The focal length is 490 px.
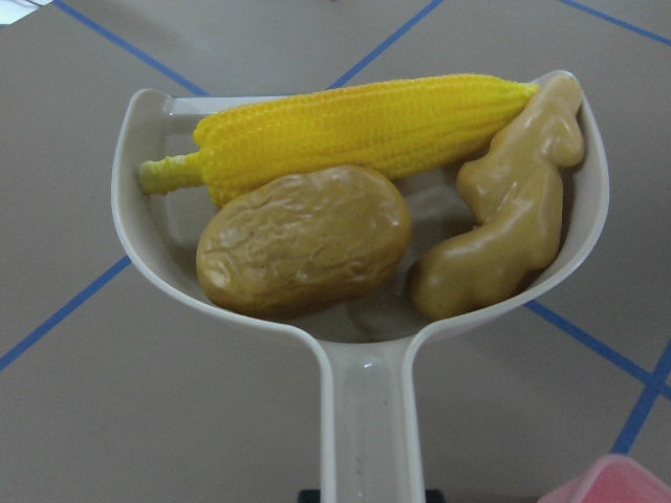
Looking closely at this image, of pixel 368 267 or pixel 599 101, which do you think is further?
pixel 599 101

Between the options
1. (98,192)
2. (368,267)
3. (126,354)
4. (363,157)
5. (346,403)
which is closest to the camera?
(346,403)

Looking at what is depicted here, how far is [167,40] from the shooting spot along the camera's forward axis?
0.58m

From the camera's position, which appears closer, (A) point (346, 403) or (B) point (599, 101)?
(A) point (346, 403)

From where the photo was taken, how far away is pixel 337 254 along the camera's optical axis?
190 mm

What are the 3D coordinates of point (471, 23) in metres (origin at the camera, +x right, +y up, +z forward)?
(0.161, 0.276, 0.581)

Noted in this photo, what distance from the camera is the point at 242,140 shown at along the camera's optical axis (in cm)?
21.4

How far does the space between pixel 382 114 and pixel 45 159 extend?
41.2 cm

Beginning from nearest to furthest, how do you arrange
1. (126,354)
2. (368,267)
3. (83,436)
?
(368,267)
(83,436)
(126,354)

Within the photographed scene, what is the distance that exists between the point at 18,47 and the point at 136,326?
41.9 centimetres

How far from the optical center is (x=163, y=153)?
0.815ft

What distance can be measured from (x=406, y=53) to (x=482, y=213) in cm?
40.7

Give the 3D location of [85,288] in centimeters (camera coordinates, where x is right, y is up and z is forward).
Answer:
(-21.2, -2.9, 41.3)

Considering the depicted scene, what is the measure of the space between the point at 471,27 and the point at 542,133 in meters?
0.43

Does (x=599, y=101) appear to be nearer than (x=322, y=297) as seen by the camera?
No

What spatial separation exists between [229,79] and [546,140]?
42.2 cm

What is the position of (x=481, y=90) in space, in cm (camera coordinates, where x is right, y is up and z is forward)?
(6.6, 7.4, 22.1)

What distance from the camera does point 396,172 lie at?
0.23 meters

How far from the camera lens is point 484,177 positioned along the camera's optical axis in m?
0.21

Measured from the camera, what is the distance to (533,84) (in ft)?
0.75

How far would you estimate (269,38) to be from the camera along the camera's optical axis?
57.6 centimetres

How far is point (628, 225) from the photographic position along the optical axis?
1.419ft

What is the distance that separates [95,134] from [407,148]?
1.325ft
